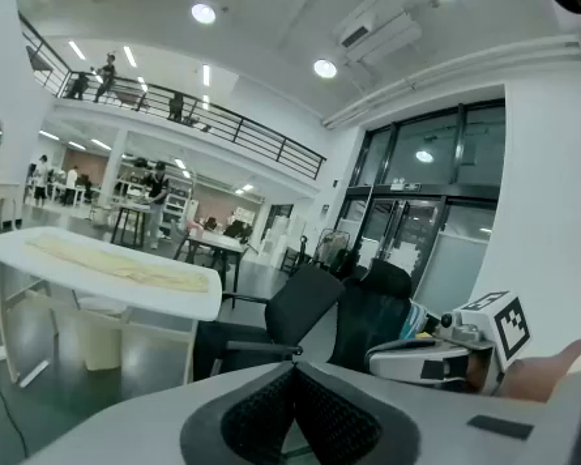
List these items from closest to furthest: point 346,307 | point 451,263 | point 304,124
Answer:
point 346,307 < point 451,263 < point 304,124

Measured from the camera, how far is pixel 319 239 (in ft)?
16.44

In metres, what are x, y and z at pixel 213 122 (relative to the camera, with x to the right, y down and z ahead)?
(-2.089, -3.089, 5.045)

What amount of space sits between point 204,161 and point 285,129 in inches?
102.71

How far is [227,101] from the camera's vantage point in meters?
5.07

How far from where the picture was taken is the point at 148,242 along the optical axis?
3757 mm

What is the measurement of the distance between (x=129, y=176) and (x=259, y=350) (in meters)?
5.87

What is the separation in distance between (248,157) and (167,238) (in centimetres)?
323.2

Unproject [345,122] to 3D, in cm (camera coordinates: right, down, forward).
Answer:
(153.4, -319.7, 532.6)

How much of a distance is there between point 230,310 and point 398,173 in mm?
4254

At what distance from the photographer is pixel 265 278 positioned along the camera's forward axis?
4.42m

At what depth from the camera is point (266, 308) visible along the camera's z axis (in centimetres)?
123.7

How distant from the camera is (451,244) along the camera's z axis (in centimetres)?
255.8

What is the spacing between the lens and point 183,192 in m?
4.97

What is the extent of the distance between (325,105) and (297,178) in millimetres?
2587

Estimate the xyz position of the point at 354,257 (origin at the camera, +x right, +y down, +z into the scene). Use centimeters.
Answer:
(141.7, 54.2, 421.4)

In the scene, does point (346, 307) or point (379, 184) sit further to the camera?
point (379, 184)

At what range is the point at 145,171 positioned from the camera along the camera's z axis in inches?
172.87

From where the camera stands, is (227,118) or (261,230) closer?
(227,118)

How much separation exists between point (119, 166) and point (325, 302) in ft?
18.77

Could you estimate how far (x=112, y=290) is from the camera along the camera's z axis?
1.771 ft

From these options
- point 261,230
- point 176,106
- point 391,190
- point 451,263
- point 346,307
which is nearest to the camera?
point 346,307

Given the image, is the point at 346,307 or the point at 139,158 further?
the point at 139,158
